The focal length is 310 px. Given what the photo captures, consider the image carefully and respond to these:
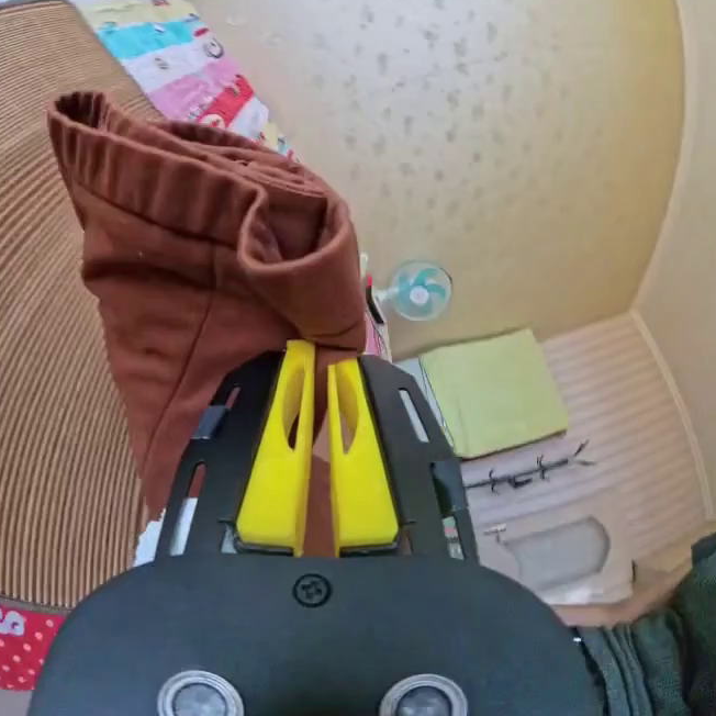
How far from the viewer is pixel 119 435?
29.1 cm

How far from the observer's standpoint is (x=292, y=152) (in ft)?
3.59

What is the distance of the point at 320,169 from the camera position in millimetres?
1197

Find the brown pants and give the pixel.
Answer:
[201, 250]

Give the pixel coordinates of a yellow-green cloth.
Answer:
(492, 388)

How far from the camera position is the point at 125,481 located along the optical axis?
28.3 cm
